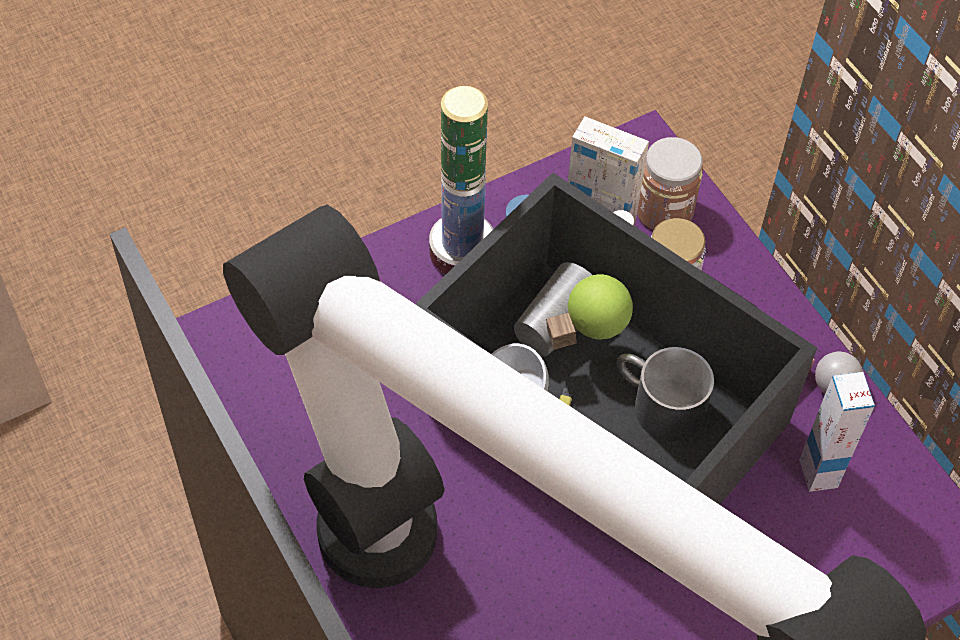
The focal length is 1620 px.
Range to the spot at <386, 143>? Approximately 3.34 meters.
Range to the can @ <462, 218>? Approximately 1.96 meters.
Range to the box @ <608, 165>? Approximately 1.97 meters.
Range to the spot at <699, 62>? Approximately 3.48 meters.
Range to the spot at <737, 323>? Approximately 1.86 meters.
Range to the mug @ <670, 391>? Approximately 1.97 meters.
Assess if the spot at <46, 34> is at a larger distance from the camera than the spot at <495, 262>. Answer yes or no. Yes.
